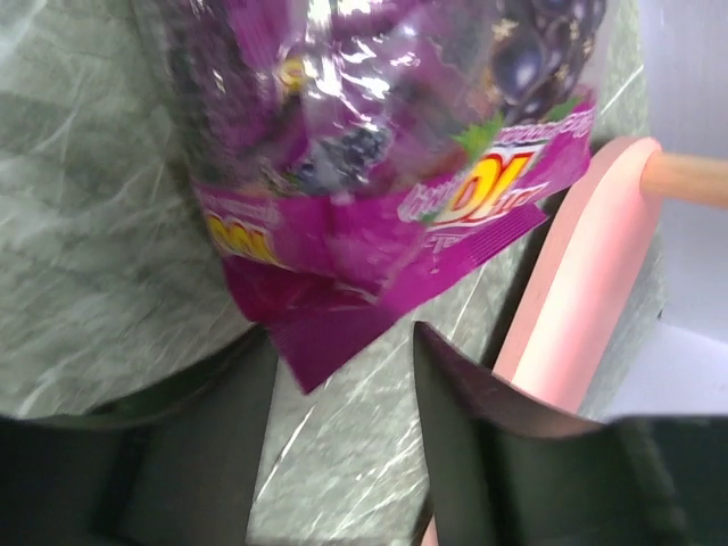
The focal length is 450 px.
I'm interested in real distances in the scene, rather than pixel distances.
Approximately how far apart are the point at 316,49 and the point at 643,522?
2.93 inches

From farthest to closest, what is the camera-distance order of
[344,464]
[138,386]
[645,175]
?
1. [645,175]
2. [344,464]
3. [138,386]

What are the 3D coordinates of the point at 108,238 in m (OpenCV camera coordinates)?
(-0.071, -0.010, 0.123)

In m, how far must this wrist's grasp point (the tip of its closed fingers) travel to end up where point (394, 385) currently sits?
0.108

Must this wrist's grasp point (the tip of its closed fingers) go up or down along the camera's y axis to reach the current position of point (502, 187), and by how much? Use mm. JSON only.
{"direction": "up", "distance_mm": 43}

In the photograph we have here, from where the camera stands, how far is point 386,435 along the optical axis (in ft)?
0.848

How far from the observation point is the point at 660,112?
1.183 feet

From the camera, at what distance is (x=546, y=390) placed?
0.335 meters

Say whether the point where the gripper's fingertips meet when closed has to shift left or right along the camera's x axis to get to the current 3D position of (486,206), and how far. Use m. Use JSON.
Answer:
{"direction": "right", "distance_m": 0.043}

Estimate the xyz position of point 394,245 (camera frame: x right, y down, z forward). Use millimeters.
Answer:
(7, -7, 100)

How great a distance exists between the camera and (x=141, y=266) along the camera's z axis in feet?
0.433

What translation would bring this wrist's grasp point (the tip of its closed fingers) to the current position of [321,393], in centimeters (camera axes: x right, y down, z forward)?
(-1.3, 3.7, 5.7)

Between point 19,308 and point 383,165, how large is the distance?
4.01 inches

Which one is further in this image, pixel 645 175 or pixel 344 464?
pixel 645 175

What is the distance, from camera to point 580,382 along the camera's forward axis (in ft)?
1.281

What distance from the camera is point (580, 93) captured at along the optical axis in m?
0.122

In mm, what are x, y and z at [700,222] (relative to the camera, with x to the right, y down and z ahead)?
(368, -58, 480)

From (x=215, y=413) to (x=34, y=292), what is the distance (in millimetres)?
70

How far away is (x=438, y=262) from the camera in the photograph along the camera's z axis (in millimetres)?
157

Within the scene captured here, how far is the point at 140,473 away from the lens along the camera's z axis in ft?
0.187

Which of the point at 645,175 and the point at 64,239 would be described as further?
the point at 645,175

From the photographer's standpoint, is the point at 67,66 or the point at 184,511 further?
the point at 67,66

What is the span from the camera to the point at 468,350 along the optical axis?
11.43 inches

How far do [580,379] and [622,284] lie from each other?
0.089 meters

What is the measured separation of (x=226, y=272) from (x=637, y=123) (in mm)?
361

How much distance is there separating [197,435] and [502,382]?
6.0 cm

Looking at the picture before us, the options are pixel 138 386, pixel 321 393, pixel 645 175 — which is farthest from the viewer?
pixel 645 175
